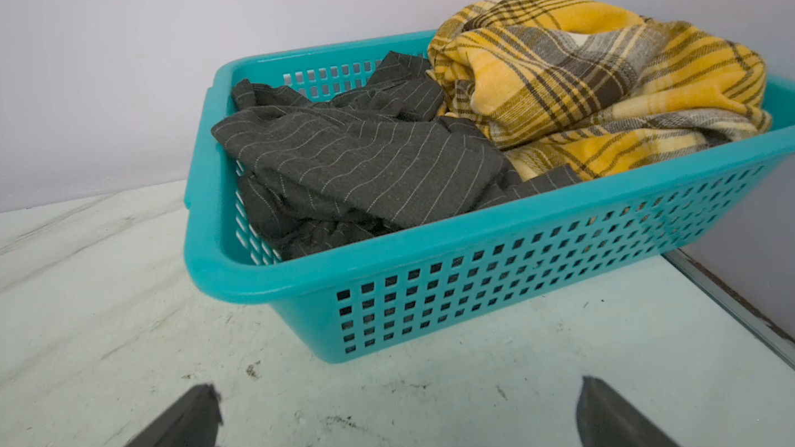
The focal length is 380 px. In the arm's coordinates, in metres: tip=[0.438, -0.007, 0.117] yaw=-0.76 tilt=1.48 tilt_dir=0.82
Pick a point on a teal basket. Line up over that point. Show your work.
Teal basket: at (500, 261)
Where the gripper would land: below the picture
Error right in the picture ≈ 0.053 m
Error up in the picture ≈ 0.088 m
Picture right, in the arm's axes = (cos(yaw), sin(yaw)) = (cos(-0.76), sin(-0.76)) = (0.725, -0.689)
Picture up, in the arm's axes = (-sin(yaw), cos(yaw)) = (0.689, 0.725)
Move = error right × picture right + error up × picture up = 0.053 × (0.725, -0.689) + 0.088 × (0.689, 0.725) = (0.099, 0.027) m
Goal = tip + move = (0.438, -0.007) + (0.099, 0.027) = (0.537, 0.020) m
Distance to move = √(0.099² + 0.027²) = 0.103 m
Lined up already (within 0.02 m)? 0.103 ≥ 0.02, so no
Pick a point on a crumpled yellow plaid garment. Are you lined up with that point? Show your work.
Crumpled yellow plaid garment: at (599, 75)
Where the gripper would land: below the picture
Error right in the picture ≈ 0.142 m
Error up in the picture ≈ 0.194 m
Picture right, in the arm's axes = (cos(yaw), sin(yaw)) = (cos(-0.76), sin(-0.76)) = (0.725, -0.689)
Picture up, in the arm's axes = (-sin(yaw), cos(yaw)) = (0.689, 0.725)
Move = error right × picture right + error up × picture up = 0.142 × (0.725, -0.689) + 0.194 × (0.689, 0.725) = (0.237, 0.043) m
Goal = tip + move = (0.438, -0.007) + (0.237, 0.043) = (0.675, 0.036) m
Distance to move = √(0.237² + 0.043²) = 0.241 m
Lined up (within 0.02 m)? 0.241 ≥ 0.02, so no
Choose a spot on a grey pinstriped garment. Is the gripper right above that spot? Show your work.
Grey pinstriped garment: at (355, 152)
Where the gripper would land: below the picture
Error right in the picture ≈ -0.018 m
Error up in the picture ≈ 0.137 m
Picture right, in the arm's axes = (cos(yaw), sin(yaw)) = (cos(-0.76), sin(-0.76)) = (0.725, -0.689)
Picture up, in the arm's axes = (-sin(yaw), cos(yaw)) = (0.689, 0.725)
Move = error right × picture right + error up × picture up = -0.018 × (0.725, -0.689) + 0.137 × (0.689, 0.725) = (0.081, 0.112) m
Goal = tip + move = (0.438, -0.007) + (0.081, 0.112) = (0.519, 0.105) m
Distance to move = √(0.081² + 0.112²) = 0.138 m
Lined up (within 0.02 m)? 0.138 ≥ 0.02, so no
